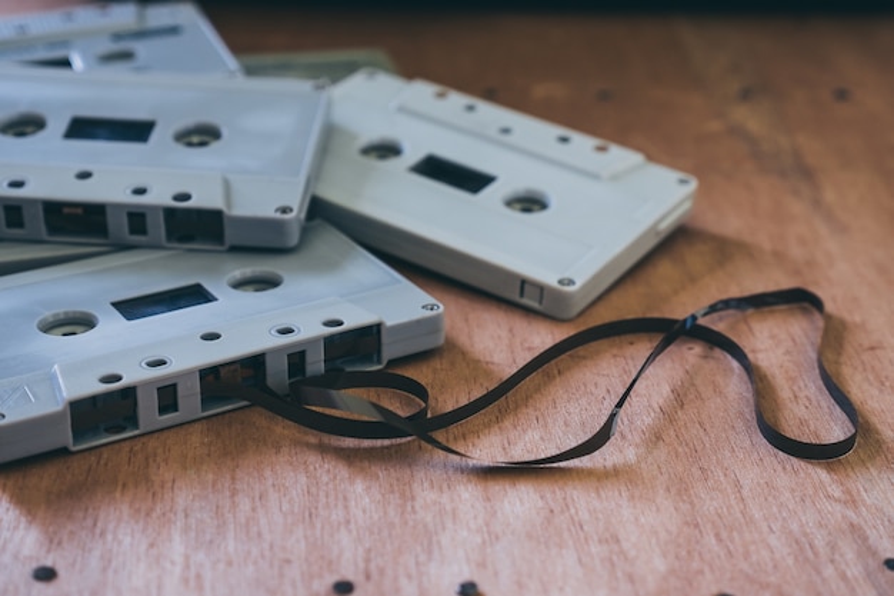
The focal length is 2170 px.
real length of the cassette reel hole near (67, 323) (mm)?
13 mm
